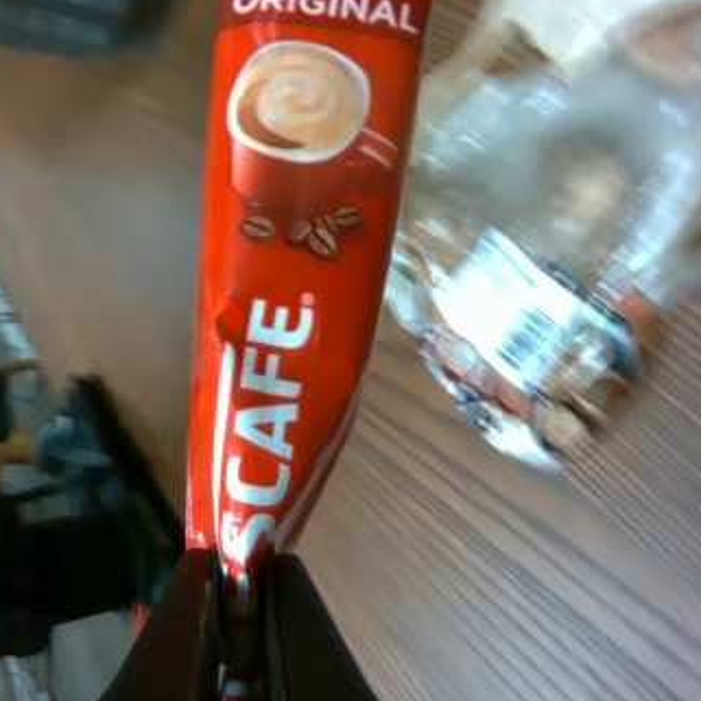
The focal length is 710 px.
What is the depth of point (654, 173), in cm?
22.7
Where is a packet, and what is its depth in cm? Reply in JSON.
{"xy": [328, 1], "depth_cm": 8.8}
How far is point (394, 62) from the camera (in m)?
0.089
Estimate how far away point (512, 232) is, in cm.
25.9
